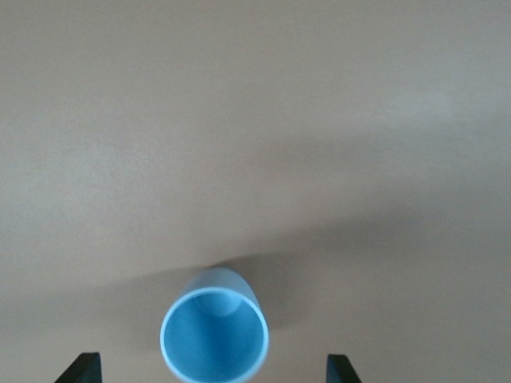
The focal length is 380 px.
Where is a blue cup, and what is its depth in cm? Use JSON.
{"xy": [214, 337], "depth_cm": 34.0}
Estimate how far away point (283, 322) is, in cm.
36.8
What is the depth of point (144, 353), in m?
0.370
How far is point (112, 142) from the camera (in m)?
0.336
